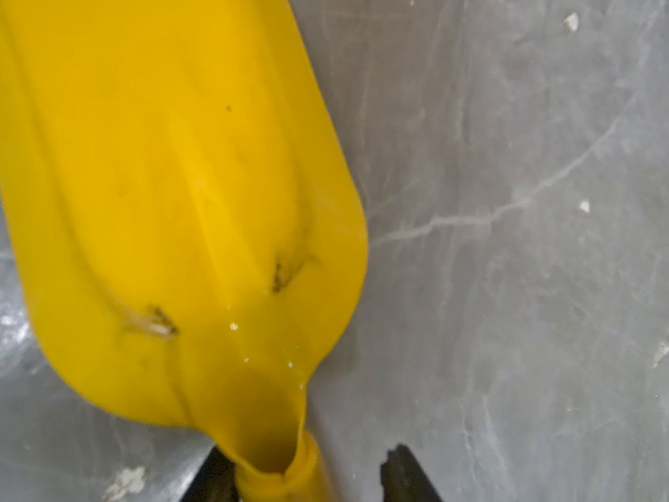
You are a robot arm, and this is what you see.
> Does the direction the gripper faces take it within 2.9 cm of the shovel seen at (186, 216)?
no
